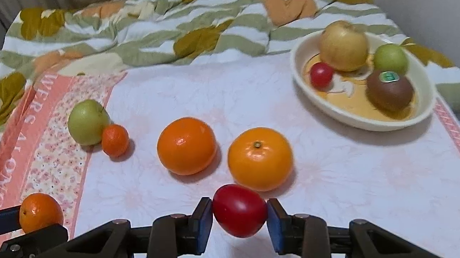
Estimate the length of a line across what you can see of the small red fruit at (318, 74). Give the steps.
True size ≈ 2.9 cm
Opposite edges: (310, 70), (331, 81)
Size in the image = √((331 − 310)² + (81 − 70)²) = 24 px
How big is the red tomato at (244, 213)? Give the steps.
True size ≈ 2.9 cm
Opposite edges: (212, 201), (264, 221)
Size in the image = √((264 − 212)² + (221 − 201)²) = 56 px
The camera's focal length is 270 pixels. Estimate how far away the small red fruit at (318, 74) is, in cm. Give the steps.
Depth = focal length × true size ÷ size in the image = 270 × 2.9 ÷ 24 = 32.6 cm
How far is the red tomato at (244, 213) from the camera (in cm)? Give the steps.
Depth = focal length × true size ÷ size in the image = 270 × 2.9 ÷ 56 = 14.0 cm
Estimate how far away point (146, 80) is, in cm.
37.1
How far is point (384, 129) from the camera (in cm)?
25.2
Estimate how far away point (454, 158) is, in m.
0.24
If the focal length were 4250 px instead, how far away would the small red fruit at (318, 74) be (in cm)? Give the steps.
Depth = focal length × true size ÷ size in the image = 4250 × 2.9 ÷ 24 = 513.5 cm
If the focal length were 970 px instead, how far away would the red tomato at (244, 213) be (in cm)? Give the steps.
Depth = focal length × true size ÷ size in the image = 970 × 2.9 ÷ 56 = 50.2 cm
